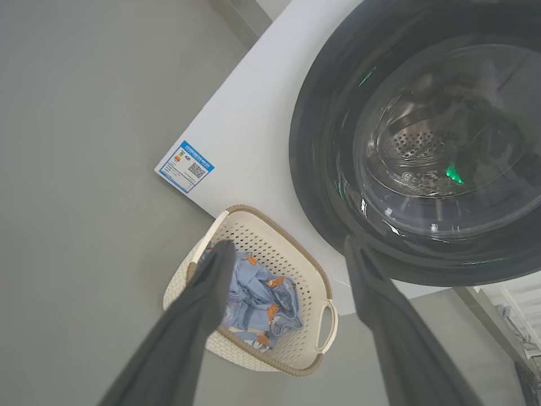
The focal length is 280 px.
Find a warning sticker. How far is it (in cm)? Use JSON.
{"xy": [186, 170], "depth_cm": 49.2}
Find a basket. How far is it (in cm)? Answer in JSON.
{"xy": [243, 226], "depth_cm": 52.3}
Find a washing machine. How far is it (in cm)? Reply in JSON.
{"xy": [474, 130], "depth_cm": 40.5}
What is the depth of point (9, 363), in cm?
29.0
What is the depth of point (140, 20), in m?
0.685
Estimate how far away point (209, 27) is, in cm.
91.0
